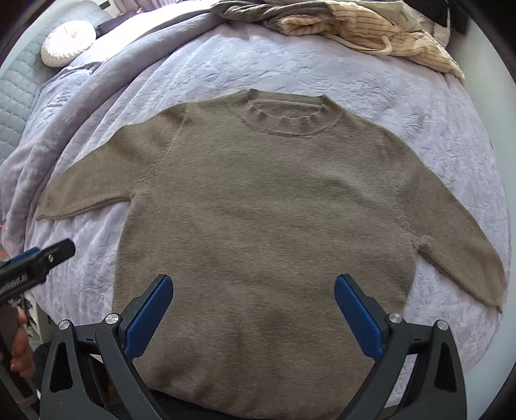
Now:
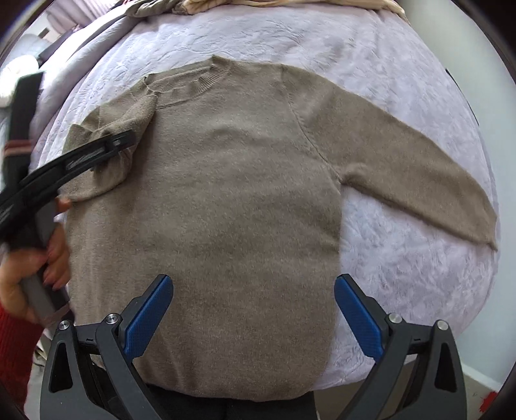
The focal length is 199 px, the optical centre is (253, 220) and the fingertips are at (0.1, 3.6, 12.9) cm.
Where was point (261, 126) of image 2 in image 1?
[366, 187]
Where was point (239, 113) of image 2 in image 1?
[349, 168]
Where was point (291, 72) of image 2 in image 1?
[390, 138]
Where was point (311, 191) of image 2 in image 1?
[399, 256]
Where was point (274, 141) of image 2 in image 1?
[376, 205]
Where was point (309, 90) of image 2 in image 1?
[402, 161]
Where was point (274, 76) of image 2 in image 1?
[378, 139]
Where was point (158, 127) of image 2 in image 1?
[266, 154]
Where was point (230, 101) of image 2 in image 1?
[340, 152]
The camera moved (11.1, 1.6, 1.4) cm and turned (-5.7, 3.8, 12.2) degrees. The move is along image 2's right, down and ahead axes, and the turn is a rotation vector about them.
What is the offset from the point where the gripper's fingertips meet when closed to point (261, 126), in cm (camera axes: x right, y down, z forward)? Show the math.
In image 1: (366, 187)
Lens distortion: too large to triangulate
Depth by eye ≈ 21.6 cm
Right of the camera ≈ 0.9 cm
Down from the camera ≈ -11.1 cm
From the fingertips = (right, down, depth) - fingertips = (0.9, -11.1, 21.6) - (0.1, 3.6, 12.9) = (0.8, -14.7, 8.7) cm
If I closed now, would that point be between the fingertips? no
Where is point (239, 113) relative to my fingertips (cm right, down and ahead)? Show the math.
In image 1: (349, 168)
Lens distortion: too large to triangulate
Depth by eye ≈ 22.1 cm
Right of the camera ≈ -1.7 cm
Down from the camera ≈ -13.2 cm
From the fingertips = (right, down, depth) - fingertips = (-1.7, -13.2, 22.1) - (0.1, 3.6, 12.9) = (-1.8, -16.8, 9.2) cm
If I closed now, would that point be between the fingertips? no
